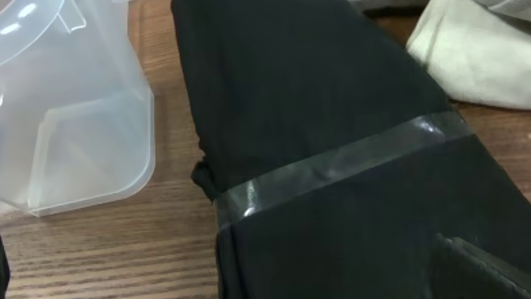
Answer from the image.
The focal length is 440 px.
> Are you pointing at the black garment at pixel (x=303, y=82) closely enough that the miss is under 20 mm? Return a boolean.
False
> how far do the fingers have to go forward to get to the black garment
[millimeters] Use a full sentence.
Measured along the approach axis, the fingertips are short of the black garment by 96 mm.
